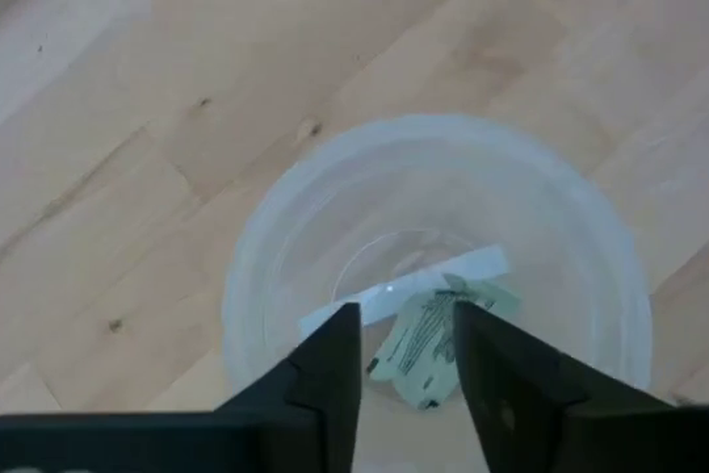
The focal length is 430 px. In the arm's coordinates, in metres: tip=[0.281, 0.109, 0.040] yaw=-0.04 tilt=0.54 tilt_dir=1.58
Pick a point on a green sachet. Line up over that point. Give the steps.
Green sachet: at (433, 344)
Spot straight below the gripper: (397, 317)
Offset right in the image ≈ 0.012 m
Offset up in the image ≈ -0.010 m
Image right, in the arm's axes = (cos(yaw), sin(yaw)) = (cos(-0.04), sin(-0.04)) = (0.999, -0.040)
Image up, in the arm's axes = (-sin(yaw), cos(yaw)) = (0.040, 0.999)
Move = offset right × image right + offset up × image up = 0.012 × (0.999, -0.040) + (-0.010) × (0.040, 0.999) = (0.012, -0.010) m
Target = tip + move = (0.281, 0.109) + (0.012, -0.010) = (0.293, 0.099) m
Length of the move = √(0.012² + (-0.010)²) = 0.016 m
Lined up before the move (within 0.02 m)? 0.016 < 0.02, so yes
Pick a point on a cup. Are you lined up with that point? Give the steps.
Cup: at (256, 263)
Spot straight below the gripper: (397, 317)
Offset right in the image ≈ -0.042 m
Offset up in the image ≈ 0.015 m
Image right, in the arm's axes = (cos(yaw), sin(yaw)) = (cos(-0.04), sin(-0.04)) = (0.999, -0.040)
Image up, in the arm's axes = (-sin(yaw), cos(yaw)) = (0.040, 0.999)
Move = offset right × image right + offset up × image up = -0.042 × (0.999, -0.040) + 0.015 × (0.040, 0.999) = (-0.041, 0.017) m
Target = tip + move = (0.281, 0.109) + (-0.041, 0.017) = (0.240, 0.126) m
Length of the move = √((-0.041)² + 0.017²) = 0.044 m
Lined up (within 0.02 m)? 0.044 ≥ 0.02, so no
